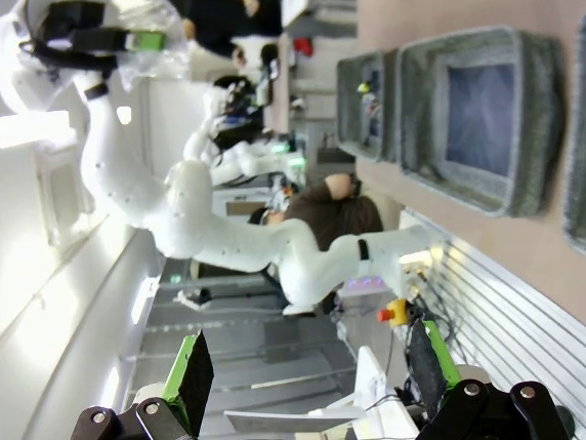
> Find the depth of the surface at (356, 315).
(1) 387.4 cm
(2) 2293.7 cm
(3) 1267.9 cm
(4) 700.8 cm
1
> Is the surface at (441, 352) less than 21 cm away from where the picture was taken?
(1) No
(2) Yes
2
> Depth reading at the surface at (582, 218)?
(1) 46.5 cm
(2) 28.6 cm
2
> What's the difference between how far the surface at (251, 402) is and how far the surface at (138, 436) is from the camera?
(1) 352.5 cm
(2) 1805.1 cm
(3) 1047.3 cm
(4) 607.6 cm
1
